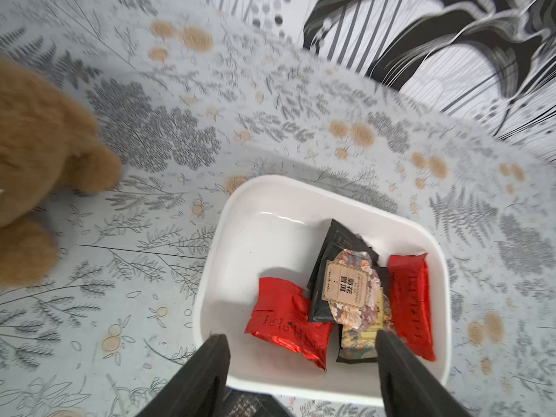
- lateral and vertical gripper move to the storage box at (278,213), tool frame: left 2.1 centimetres and down 3.8 centimetres
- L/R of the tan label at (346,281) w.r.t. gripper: right
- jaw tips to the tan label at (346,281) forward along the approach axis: 12.4 centimetres
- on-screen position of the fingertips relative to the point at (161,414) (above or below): above
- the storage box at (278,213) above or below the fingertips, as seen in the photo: above
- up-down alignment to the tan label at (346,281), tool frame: down 8.4 centimetres
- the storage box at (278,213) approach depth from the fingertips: 17.8 centimetres
